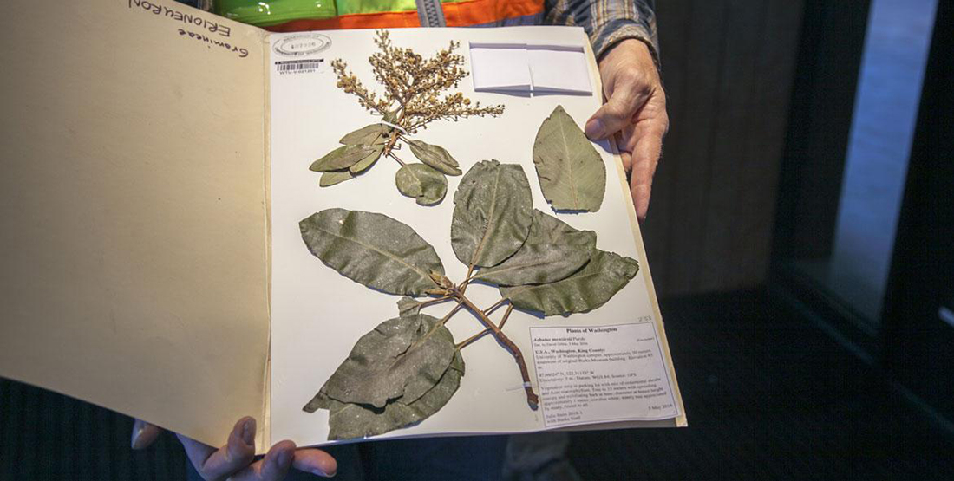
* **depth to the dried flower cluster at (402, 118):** 874mm.
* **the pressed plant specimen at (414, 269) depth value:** 789mm.
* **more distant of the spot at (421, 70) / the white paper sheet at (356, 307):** The spot at (421, 70).
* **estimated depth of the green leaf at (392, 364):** 741mm.
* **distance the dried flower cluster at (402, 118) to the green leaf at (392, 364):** 236mm.
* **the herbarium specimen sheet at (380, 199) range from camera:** 825mm.
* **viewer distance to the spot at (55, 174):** 745mm.
